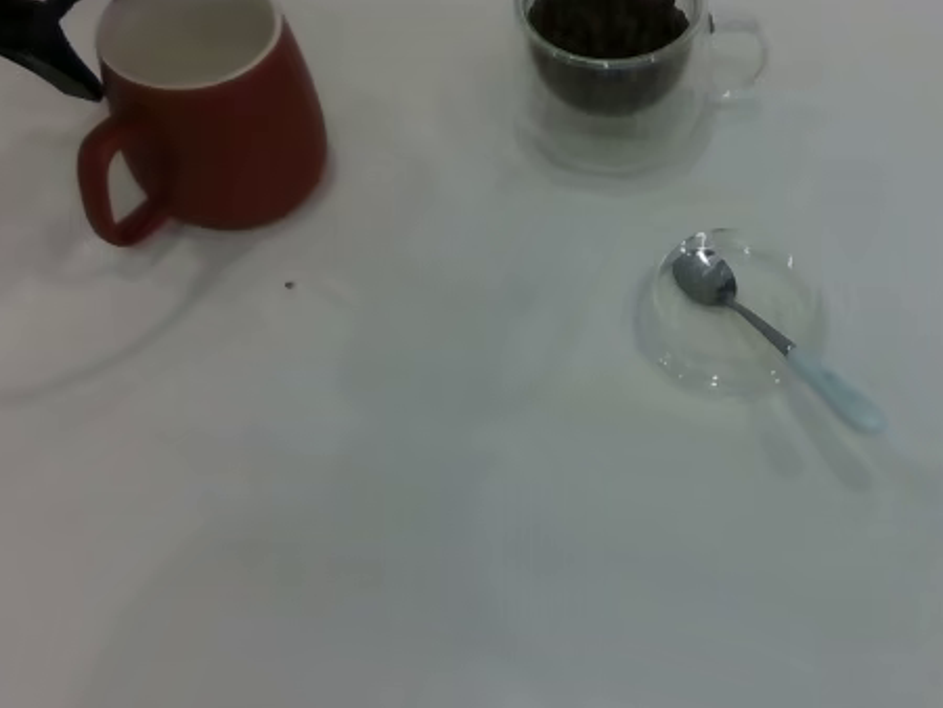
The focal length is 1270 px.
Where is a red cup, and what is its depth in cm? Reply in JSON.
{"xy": [200, 105], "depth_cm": 53.2}
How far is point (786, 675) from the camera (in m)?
0.490
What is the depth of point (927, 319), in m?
0.579
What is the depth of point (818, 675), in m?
0.490
